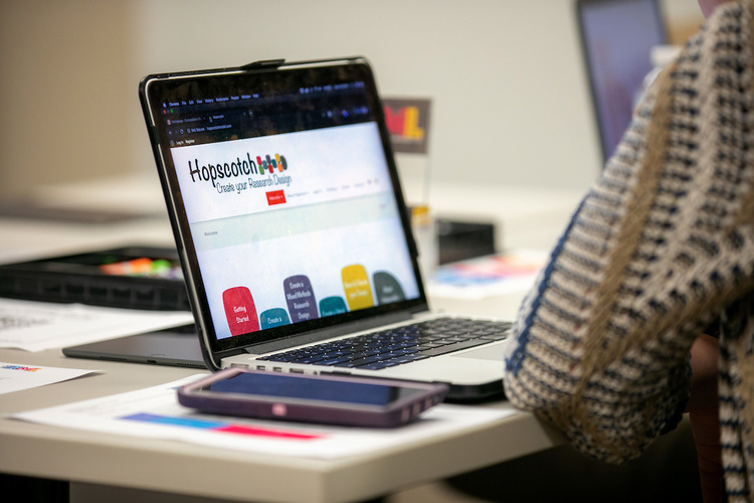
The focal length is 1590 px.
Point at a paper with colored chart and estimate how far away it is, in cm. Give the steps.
Pixel: (248, 432)
Edges: (11, 415), (506, 415)
Span in the image = 506 - 11 = 495 px
Real span ≈ 28.4 cm
Depth = focal length · real span / span in the image = 1590 · 28.4 / 495 = 91.2 cm
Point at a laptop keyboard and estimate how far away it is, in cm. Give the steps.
Pixel: (398, 344)
Edges: (257, 358), (509, 328)
Span in the image = √((509 - 257)² + (358 - 328)²) = 254 px
Real span ≈ 17.3 cm
Depth = focal length · real span / span in the image = 1590 · 17.3 / 254 = 108.3 cm
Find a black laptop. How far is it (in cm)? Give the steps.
Pixel: (303, 227)
Edges: (185, 73), (450, 396)
Span in the image = √((450 - 185)² + (396 - 73)²) = 418 px
Real span ≈ 29.4 cm
Depth = focal length · real span / span in the image = 1590 · 29.4 / 418 = 111.8 cm
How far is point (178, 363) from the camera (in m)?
1.08
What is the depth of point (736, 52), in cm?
87.3
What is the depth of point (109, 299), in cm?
135.5
